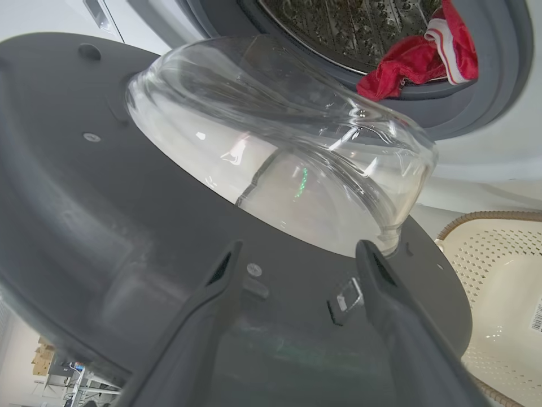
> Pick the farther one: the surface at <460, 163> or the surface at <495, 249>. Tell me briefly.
The surface at <495, 249> is deeper.
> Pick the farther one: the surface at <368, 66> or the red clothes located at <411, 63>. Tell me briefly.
The surface at <368, 66> is deeper.
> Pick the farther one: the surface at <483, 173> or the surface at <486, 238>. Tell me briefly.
The surface at <486, 238> is deeper.
